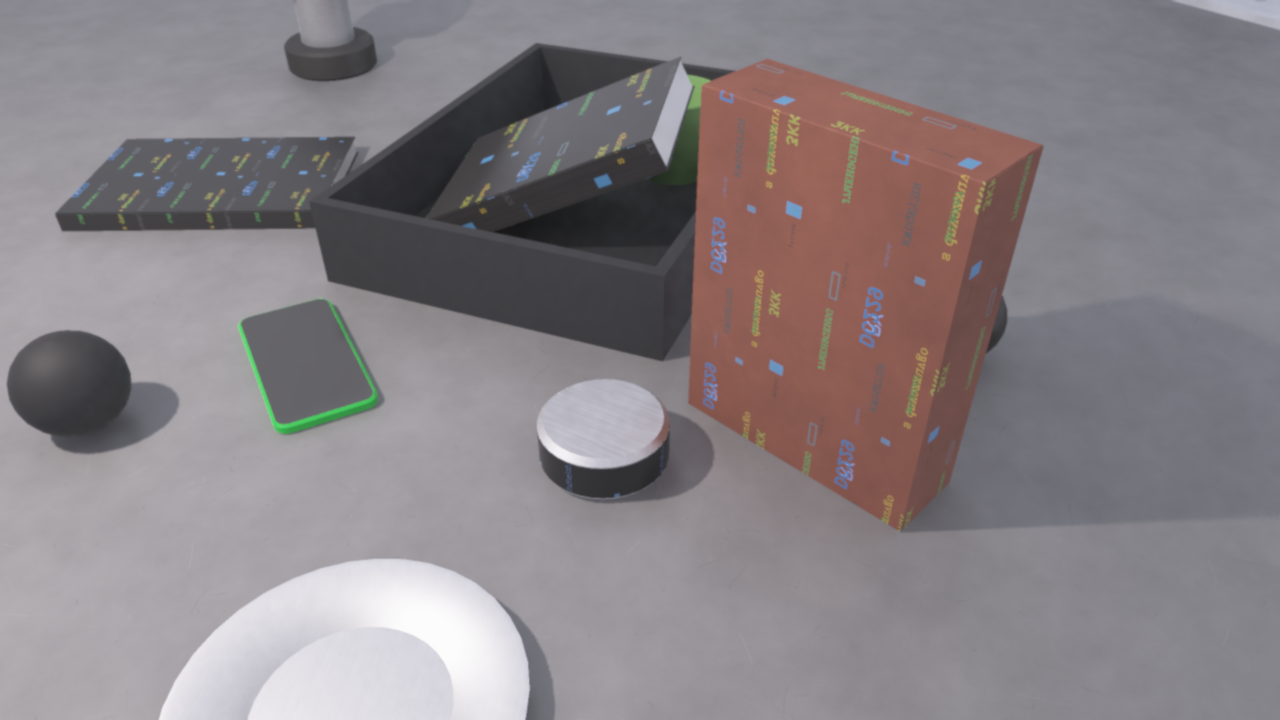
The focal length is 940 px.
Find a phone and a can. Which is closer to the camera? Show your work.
Phone: at (306, 366), depth ≈ 68.5 cm
Can: at (603, 439), depth ≈ 58.2 cm
Comparison: 58.2 < 68.5
Closer to the camera: can
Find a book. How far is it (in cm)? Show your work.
Location: (570, 152)
Endpoints: (429, 212), (687, 108)
Size in pixels = √((687 − 429)² + (212 − 108)²) = 278 px
Physical size ≈ 24.0 cm
Depth = focal length × physical size ÷ size in pixels = 940 × 24.0 ÷ 278 = 81.2 cm
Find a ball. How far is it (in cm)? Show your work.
Location: (69, 383)
Endpoints: (69, 330), (69, 436)
Size in pixels = 436 − 330 = 106 px
Physical size ≈ 6.8 cm
Depth = focal length × physical size ÷ size in pixels = 940 × 6.8 ÷ 106 = 60.3 cm
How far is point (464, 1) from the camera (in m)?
1.408
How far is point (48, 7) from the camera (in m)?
1.382
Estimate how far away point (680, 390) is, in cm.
67.6
